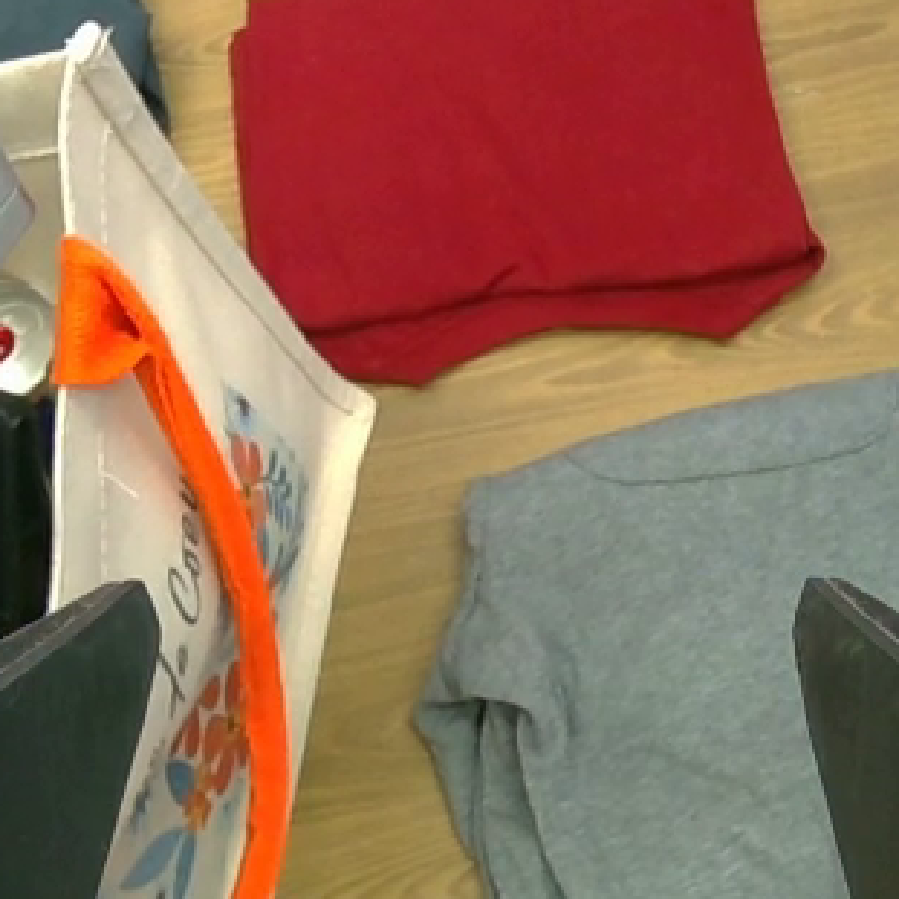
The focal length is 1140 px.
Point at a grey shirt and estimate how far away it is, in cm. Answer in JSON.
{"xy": [767, 718], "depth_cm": 43.2}
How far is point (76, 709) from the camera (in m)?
0.124
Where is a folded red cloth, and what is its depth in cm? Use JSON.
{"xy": [507, 119], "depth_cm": 56.9}
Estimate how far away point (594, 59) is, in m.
0.582
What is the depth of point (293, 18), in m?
0.605
